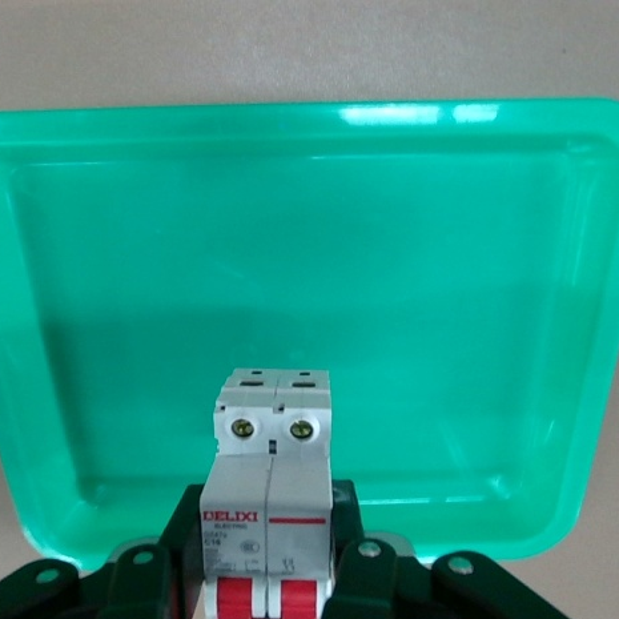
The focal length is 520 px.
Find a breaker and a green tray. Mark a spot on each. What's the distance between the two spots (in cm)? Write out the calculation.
Breaker: at (265, 505), depth ≈ 13.9 cm
Green tray: at (437, 253), depth ≈ 27.1 cm
Offset in the image plane ≈ 11.7 cm
Depth offset = 27.1 − 13.9 = 13.2 cm
Total distance = √(offset in the image plane² + depth offset²) = √(11.7² + 13.2²) = 17.6 cm
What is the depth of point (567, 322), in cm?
27.3
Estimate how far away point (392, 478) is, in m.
0.33
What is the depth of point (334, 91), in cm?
24.2
